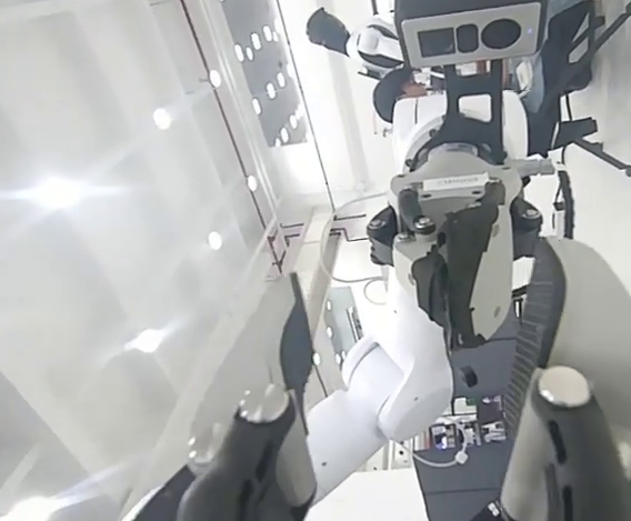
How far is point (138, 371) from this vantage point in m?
5.359

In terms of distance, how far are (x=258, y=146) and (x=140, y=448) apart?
445.7 cm

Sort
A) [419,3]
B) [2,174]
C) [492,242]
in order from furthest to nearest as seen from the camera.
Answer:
[2,174] > [419,3] > [492,242]

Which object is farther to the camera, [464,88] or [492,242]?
[464,88]

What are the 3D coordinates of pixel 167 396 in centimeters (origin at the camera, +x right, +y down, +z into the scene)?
(-151.2, 147.4, 565.7)

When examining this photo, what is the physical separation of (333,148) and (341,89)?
33.62 inches

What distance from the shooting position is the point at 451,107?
0.295 metres

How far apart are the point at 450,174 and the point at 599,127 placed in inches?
112.44

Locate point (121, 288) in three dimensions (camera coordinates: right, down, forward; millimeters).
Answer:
(-1826, 291, 5312)

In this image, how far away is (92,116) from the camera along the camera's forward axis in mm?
5344

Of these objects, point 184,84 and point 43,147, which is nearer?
point 43,147

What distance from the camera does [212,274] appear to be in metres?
6.570

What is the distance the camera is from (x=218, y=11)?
7.086m

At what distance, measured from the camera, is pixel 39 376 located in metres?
4.527

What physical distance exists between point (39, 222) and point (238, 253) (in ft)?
9.194

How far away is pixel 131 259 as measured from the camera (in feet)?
17.986

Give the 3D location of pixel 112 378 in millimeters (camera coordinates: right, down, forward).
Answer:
(-1842, 1134, 5099)

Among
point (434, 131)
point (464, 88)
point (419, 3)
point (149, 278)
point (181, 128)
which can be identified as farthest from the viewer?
point (181, 128)

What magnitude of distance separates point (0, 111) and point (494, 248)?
5.197 metres

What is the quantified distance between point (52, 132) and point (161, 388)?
104.76 inches

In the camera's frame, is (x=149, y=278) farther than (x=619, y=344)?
Yes

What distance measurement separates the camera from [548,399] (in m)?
0.075

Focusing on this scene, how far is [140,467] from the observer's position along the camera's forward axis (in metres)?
5.224
